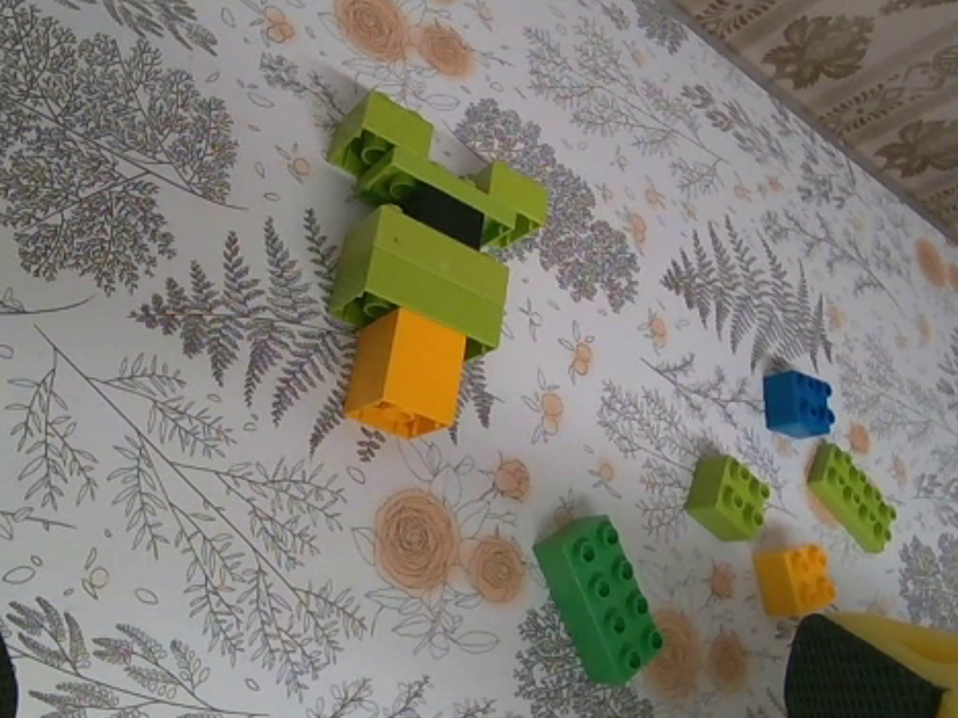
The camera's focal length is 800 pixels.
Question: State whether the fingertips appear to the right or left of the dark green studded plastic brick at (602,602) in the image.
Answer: Left.

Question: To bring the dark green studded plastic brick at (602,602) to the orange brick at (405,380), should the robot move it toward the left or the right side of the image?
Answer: Left.

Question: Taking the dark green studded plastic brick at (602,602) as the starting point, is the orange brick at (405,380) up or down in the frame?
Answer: Up.

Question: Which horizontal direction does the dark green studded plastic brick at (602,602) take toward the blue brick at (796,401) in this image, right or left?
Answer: Right.

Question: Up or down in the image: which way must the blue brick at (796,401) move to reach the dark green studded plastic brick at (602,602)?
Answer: Down.

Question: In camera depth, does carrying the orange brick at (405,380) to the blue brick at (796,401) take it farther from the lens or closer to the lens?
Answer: Farther.

